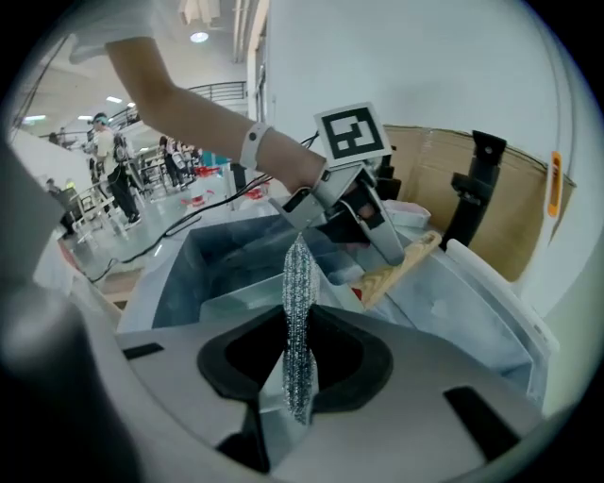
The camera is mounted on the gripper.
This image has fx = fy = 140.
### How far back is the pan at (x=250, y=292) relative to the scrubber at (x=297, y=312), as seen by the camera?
approximately 11.8 cm

